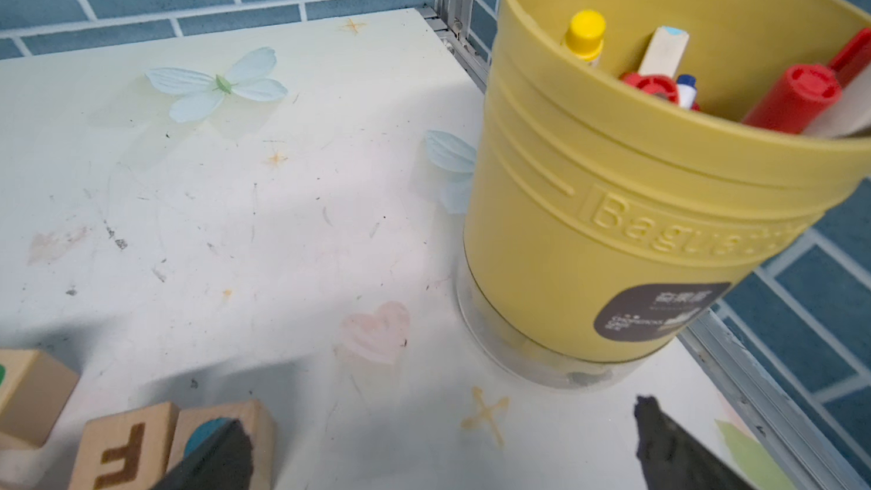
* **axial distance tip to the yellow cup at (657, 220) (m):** 0.026
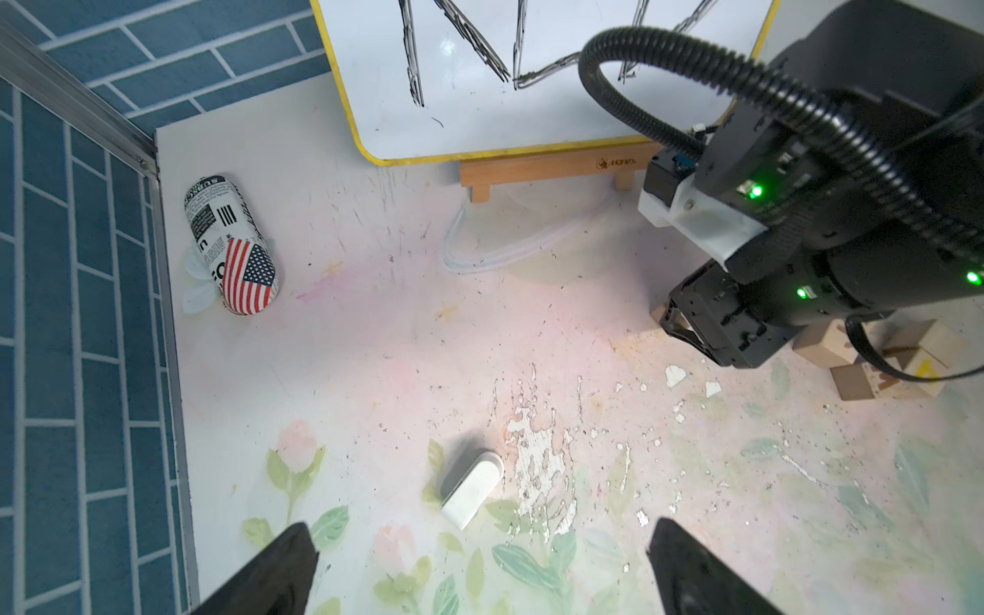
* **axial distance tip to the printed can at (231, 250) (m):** 0.286
